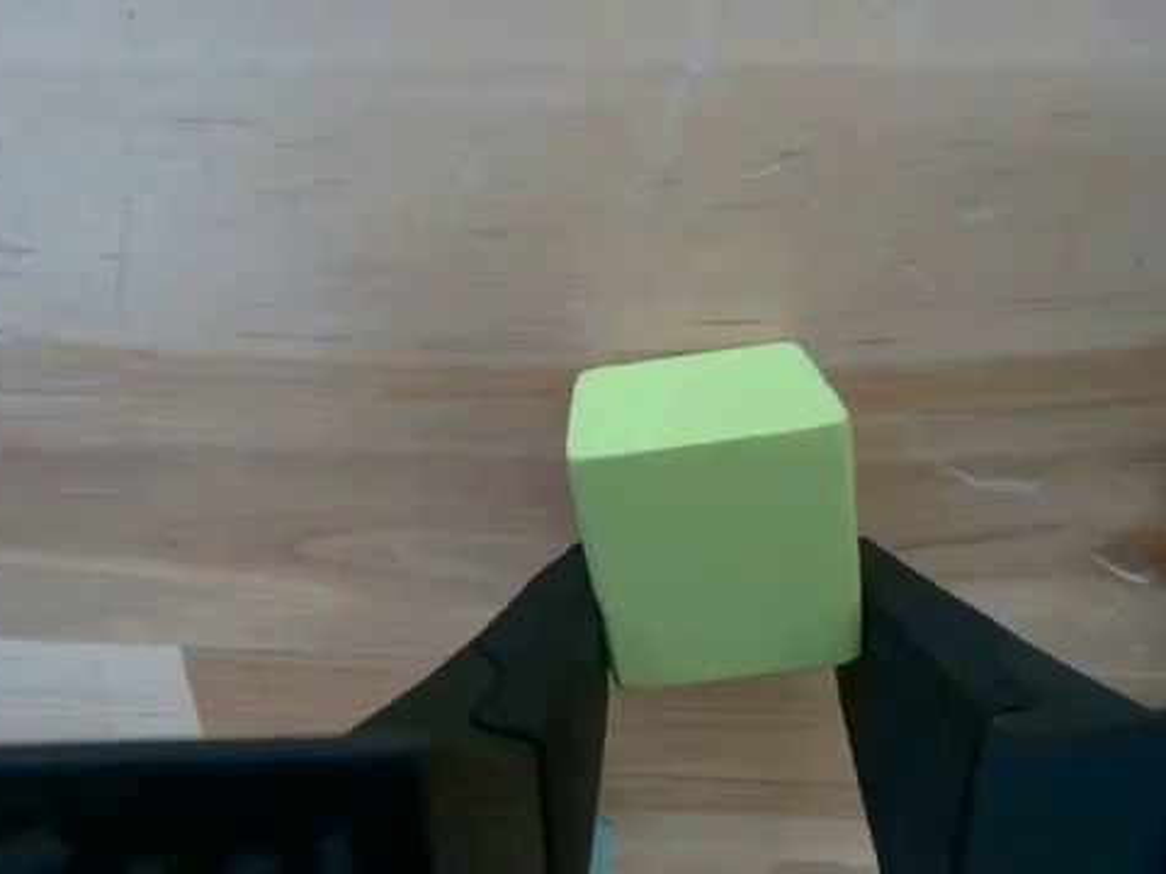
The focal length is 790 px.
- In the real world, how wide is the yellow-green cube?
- 3.0 cm
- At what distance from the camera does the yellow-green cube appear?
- 8.4 cm
